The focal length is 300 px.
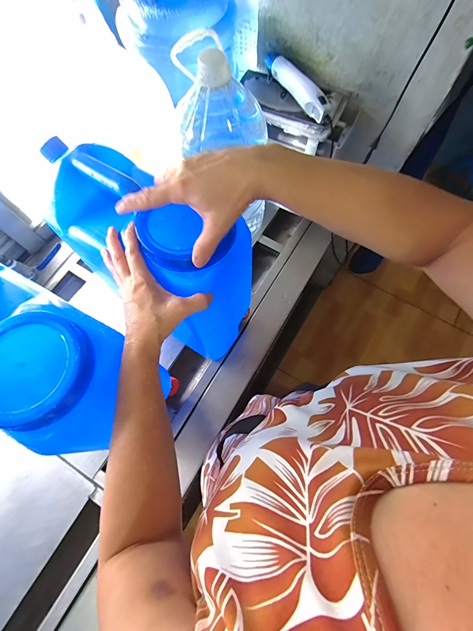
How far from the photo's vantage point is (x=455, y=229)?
0.865ft

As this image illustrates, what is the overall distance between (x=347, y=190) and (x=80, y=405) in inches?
13.91

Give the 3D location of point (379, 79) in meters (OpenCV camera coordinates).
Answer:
(0.314, -0.517, 0.654)

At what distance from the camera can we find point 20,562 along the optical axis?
2.033 feet

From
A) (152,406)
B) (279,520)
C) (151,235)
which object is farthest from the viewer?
(151,235)

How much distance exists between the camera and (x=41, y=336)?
0.327 metres

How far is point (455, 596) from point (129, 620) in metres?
0.192

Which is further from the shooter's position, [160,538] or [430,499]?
[160,538]

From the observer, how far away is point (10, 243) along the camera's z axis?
2.746ft

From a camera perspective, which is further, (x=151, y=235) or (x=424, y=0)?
(x=424, y=0)

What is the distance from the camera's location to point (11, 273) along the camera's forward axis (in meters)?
0.458

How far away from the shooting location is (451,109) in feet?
2.414

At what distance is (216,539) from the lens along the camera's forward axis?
0.205 m

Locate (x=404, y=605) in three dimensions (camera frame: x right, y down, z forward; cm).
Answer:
(7.1, 12.2, 12.8)

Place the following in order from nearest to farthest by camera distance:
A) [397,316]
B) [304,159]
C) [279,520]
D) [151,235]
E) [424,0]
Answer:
[279,520], [304,159], [151,235], [424,0], [397,316]

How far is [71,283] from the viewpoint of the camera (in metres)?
0.874

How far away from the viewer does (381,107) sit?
700mm

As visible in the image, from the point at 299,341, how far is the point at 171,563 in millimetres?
1417

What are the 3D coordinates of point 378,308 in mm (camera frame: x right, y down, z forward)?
(763, -41, 1610)

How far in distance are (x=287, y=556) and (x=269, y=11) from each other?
93.0 cm

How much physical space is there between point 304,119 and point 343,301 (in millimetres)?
1110

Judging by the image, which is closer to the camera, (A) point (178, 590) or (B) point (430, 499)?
(B) point (430, 499)

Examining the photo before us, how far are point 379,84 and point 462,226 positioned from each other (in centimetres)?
60.1
